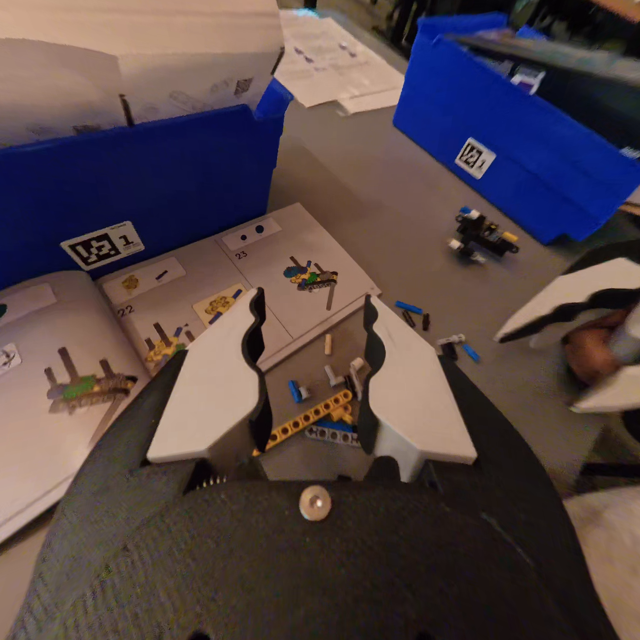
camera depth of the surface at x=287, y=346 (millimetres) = 202
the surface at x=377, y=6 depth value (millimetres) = 2758
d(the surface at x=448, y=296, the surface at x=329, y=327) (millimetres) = 128
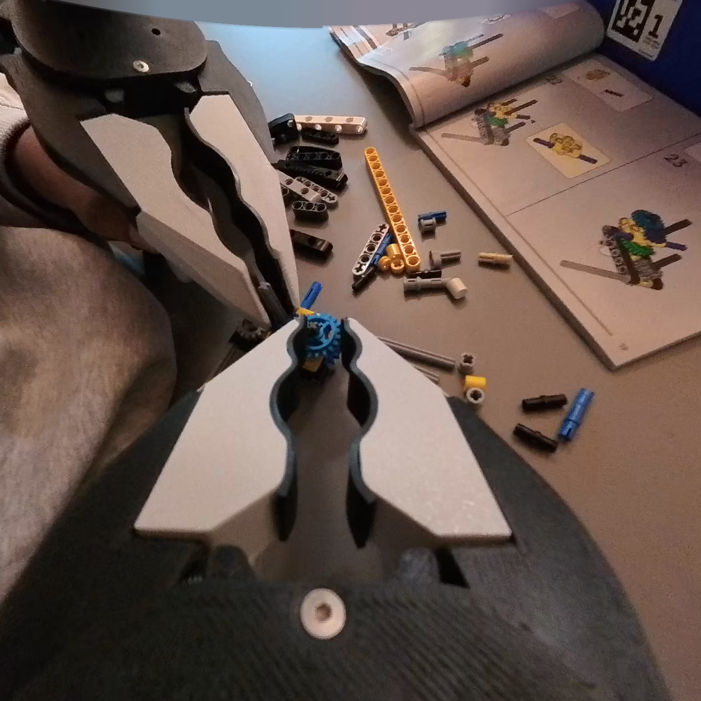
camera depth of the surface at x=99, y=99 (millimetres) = 143
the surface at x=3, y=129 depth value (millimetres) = 179
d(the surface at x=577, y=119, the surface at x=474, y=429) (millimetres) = 238
